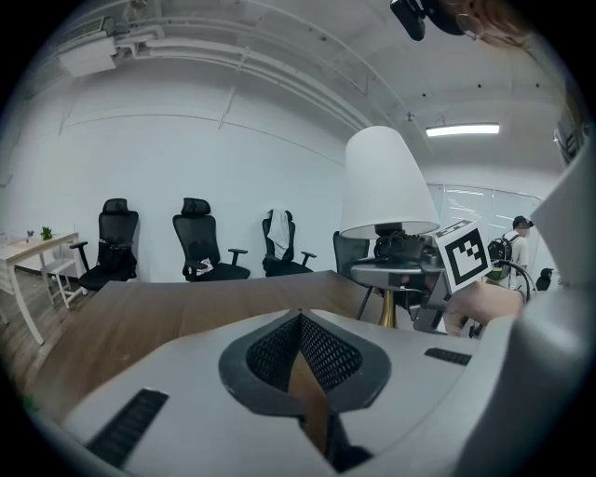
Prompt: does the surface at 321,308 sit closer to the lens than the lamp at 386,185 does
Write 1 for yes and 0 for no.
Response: 0

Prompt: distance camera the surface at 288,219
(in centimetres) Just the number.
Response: 190

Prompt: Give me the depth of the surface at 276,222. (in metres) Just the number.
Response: 1.75

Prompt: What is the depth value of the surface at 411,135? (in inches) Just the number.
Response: 88

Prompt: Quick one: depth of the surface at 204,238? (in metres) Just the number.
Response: 1.36

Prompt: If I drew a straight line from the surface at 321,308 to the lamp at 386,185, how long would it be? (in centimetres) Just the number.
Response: 48

